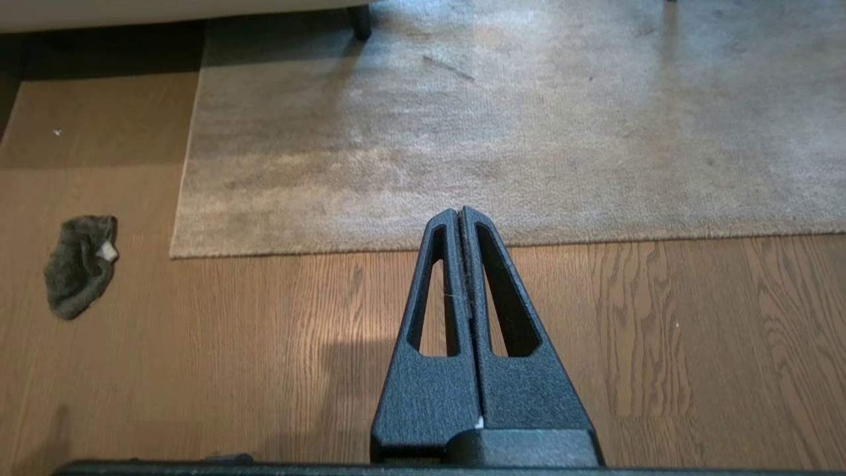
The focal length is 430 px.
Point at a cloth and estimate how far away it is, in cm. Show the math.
Position in the image: (80, 262)
Edge pixels: (60, 317), (100, 215)
Span in the image = sqrt((100 - 60)^2 + (317 - 215)^2) = 110 px
Actual span: about 19.0 cm
Distance = focal length * actual span / span in the image = 430 * 19.0 / 110 = 74.3 cm
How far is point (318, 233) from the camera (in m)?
0.74
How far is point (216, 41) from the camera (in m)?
0.88
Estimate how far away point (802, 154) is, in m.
0.73
